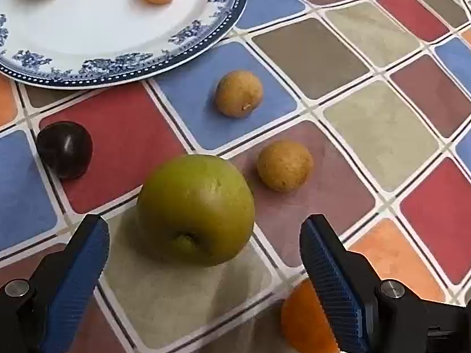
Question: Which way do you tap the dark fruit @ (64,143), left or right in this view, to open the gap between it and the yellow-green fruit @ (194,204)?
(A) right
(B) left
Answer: B

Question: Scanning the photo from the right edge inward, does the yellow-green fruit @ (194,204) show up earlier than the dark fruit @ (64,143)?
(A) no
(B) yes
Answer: B

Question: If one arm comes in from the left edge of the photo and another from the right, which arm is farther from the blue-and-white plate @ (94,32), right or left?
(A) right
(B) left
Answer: A

